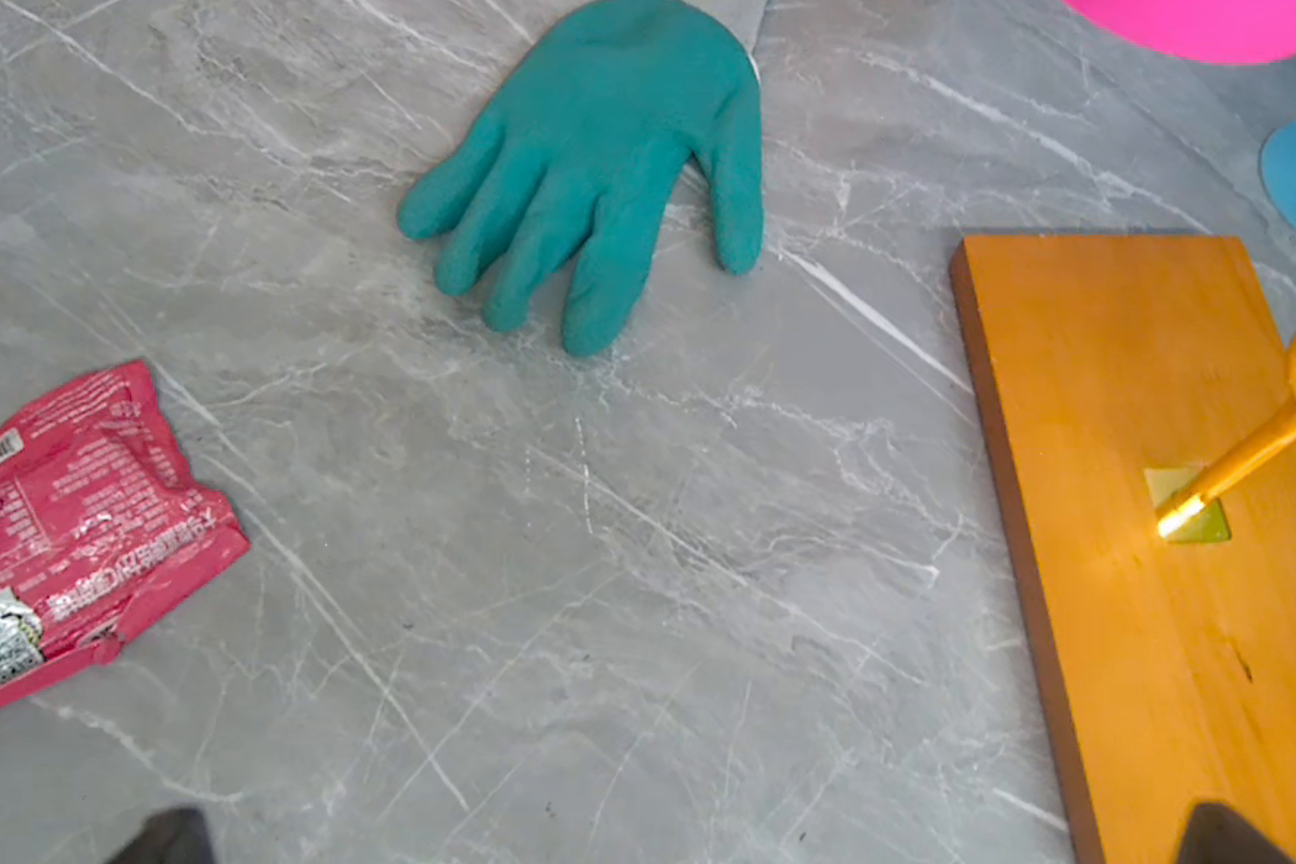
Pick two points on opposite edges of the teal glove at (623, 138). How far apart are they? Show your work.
True size ≈ 12.6 cm
Endpoints: (527, 56), (758, 255)
Size in the image = sqrt((758 - 527)^2 + (255 - 56)^2) = 305 px
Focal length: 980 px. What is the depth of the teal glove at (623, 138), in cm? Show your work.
Distance from the camera = focal length * true size / size in the image = 980 * 12.6 / 305 = 40.5 cm
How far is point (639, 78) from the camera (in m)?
0.410
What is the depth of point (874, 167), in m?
0.430
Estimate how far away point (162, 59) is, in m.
0.417
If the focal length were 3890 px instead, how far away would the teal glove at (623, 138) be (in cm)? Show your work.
Distance from the camera = focal length * true size / size in the image = 3890 * 12.6 / 305 = 160.7 cm
